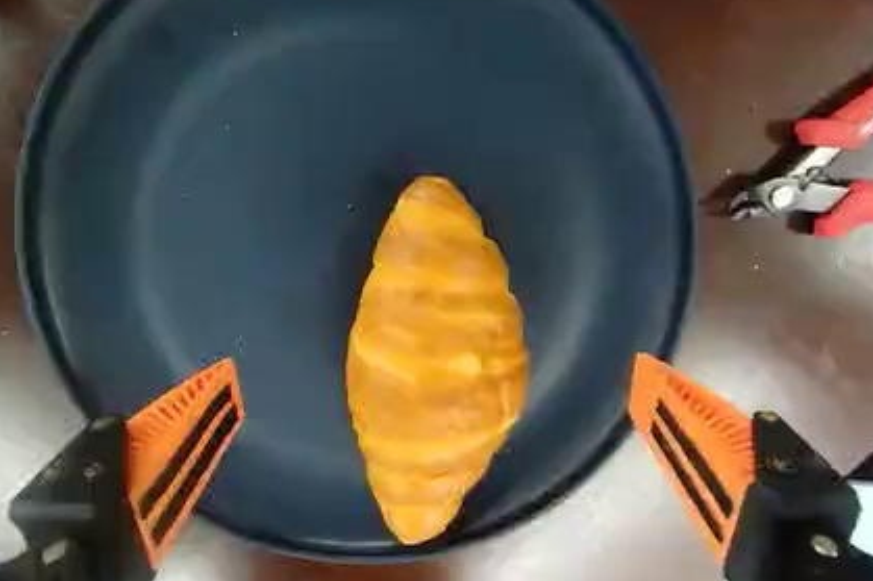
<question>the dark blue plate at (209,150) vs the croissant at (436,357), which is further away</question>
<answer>It would be the dark blue plate.</answer>
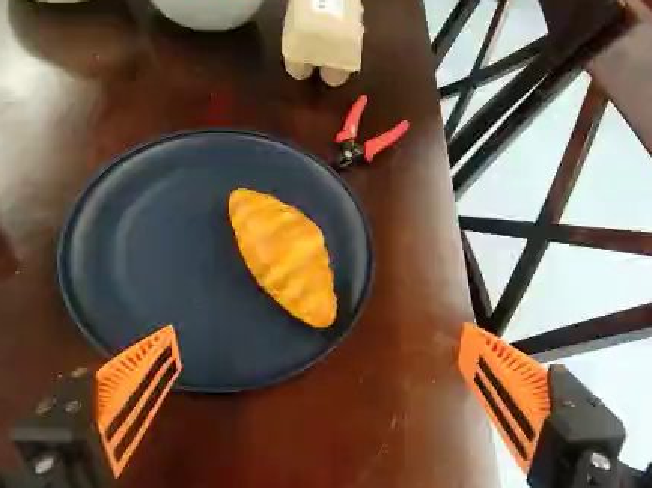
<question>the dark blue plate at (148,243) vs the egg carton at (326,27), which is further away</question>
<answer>It would be the egg carton.</answer>
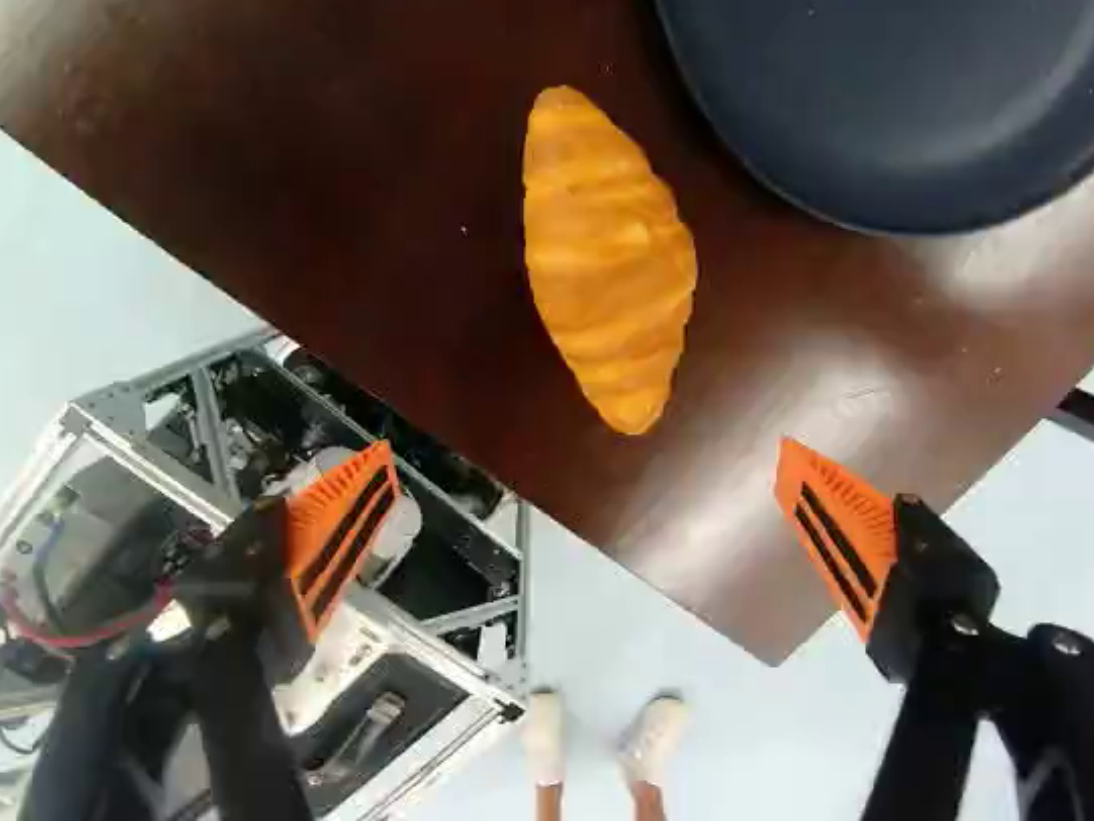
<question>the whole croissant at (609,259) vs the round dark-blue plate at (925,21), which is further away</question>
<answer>It would be the round dark-blue plate.</answer>
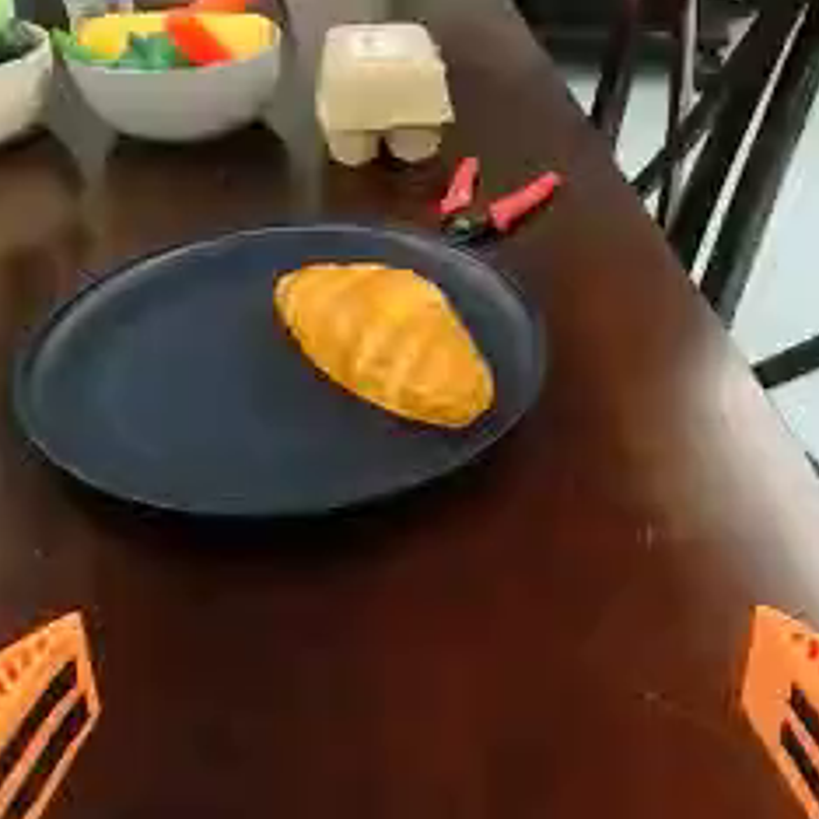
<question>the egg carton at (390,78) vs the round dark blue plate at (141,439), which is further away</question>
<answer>It would be the egg carton.</answer>
